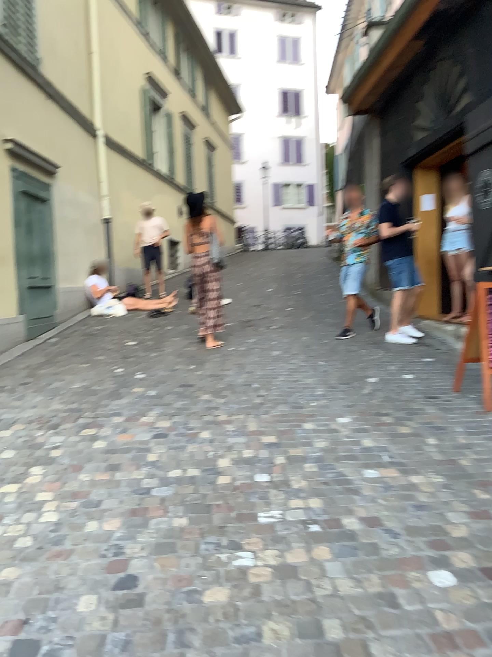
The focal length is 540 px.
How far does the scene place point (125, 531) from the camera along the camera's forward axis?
2.43 metres

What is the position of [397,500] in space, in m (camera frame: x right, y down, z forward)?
(0.74, 0.87, 2.66)

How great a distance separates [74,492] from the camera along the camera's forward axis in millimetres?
2766

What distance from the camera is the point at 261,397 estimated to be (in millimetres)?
4277

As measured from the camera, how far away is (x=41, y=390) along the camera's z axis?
175 inches

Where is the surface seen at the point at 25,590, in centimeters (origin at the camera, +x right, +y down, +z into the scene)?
(-83, 101, 206)

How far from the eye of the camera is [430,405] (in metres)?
4.02

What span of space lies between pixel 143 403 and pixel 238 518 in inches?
70.7

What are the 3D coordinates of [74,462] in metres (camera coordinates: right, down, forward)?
(-0.97, 0.80, 3.11)

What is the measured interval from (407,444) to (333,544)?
118 cm

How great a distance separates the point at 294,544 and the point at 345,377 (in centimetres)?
260

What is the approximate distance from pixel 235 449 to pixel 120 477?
2.36 ft

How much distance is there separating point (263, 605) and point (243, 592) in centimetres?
10

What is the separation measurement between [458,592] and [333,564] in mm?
470

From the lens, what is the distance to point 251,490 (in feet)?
9.16

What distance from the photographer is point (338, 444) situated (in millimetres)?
3336

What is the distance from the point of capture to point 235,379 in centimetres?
476

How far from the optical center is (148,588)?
6.78ft
